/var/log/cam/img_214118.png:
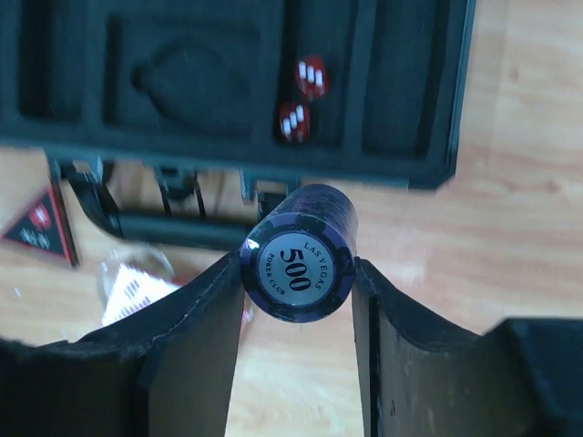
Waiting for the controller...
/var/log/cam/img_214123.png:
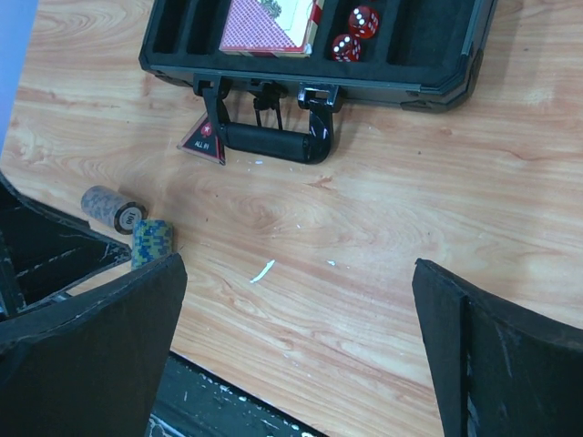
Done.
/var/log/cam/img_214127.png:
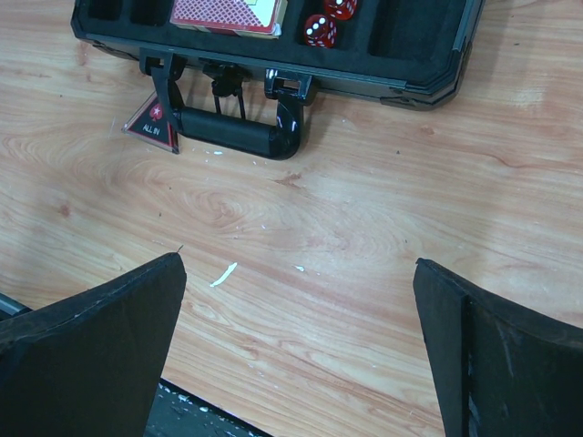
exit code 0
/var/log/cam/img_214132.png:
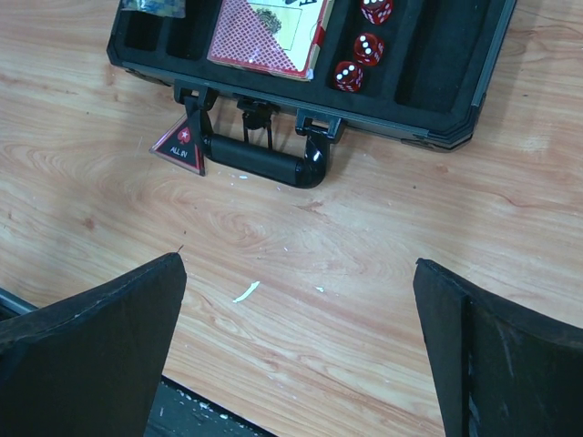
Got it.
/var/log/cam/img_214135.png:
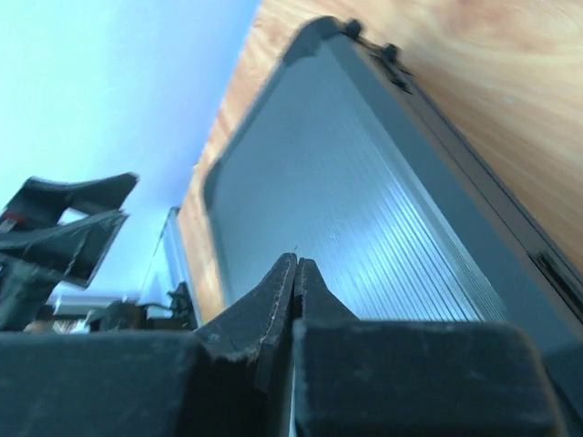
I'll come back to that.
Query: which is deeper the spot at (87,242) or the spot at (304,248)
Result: the spot at (87,242)
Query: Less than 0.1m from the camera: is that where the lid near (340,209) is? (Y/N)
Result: N
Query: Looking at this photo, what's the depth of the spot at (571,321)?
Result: 0.133m
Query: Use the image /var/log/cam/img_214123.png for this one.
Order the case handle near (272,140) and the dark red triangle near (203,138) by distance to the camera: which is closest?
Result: the case handle
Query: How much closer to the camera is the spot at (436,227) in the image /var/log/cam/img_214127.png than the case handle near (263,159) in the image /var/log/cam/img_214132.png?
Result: 0.064m
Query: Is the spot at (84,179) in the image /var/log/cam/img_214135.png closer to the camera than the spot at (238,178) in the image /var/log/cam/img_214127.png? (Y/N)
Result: N
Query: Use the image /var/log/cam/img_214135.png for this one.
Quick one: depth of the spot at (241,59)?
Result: 0.665m
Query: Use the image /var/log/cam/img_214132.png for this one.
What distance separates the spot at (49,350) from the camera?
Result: 0.077m
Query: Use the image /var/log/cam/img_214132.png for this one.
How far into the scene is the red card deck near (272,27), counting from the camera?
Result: 0.293m
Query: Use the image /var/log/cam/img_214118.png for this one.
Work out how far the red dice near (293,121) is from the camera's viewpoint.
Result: 0.231m
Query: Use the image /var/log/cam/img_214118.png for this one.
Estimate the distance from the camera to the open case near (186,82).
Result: 0.251m
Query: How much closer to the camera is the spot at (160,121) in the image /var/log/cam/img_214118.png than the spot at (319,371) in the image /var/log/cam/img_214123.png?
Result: 0.083m
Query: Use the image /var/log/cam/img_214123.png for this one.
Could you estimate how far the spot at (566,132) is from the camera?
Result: 0.255m
